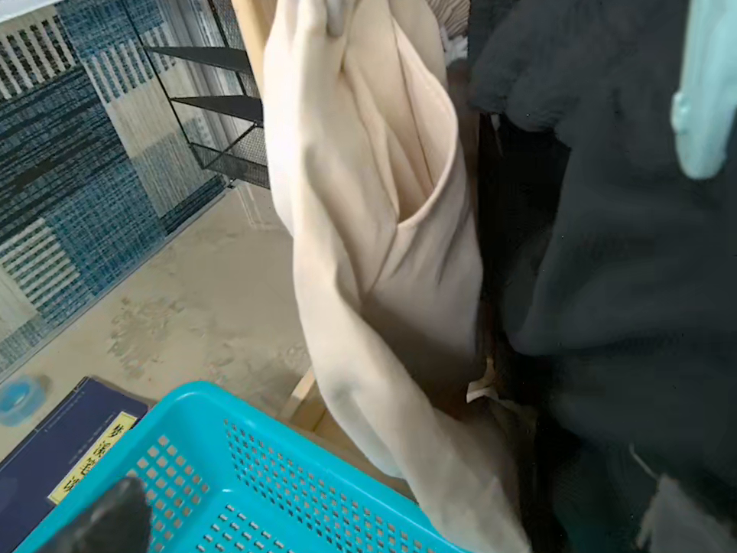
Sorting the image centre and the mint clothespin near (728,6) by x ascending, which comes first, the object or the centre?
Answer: the centre
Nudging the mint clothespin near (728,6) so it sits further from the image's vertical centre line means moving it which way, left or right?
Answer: right
